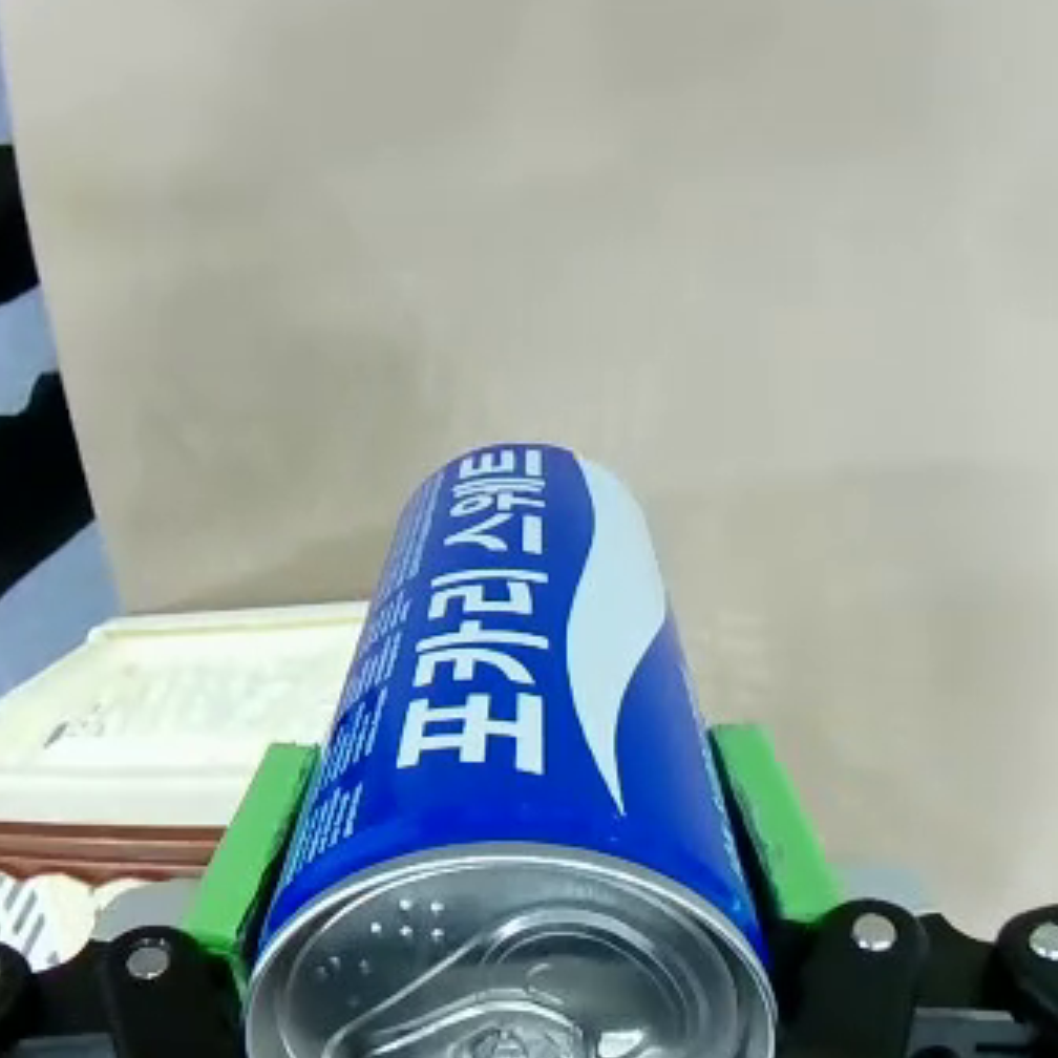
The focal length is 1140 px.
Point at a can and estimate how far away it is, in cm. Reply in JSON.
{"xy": [511, 987], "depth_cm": 10.0}
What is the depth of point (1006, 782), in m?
0.432
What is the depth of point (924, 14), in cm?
37.4
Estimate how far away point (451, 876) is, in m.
0.097
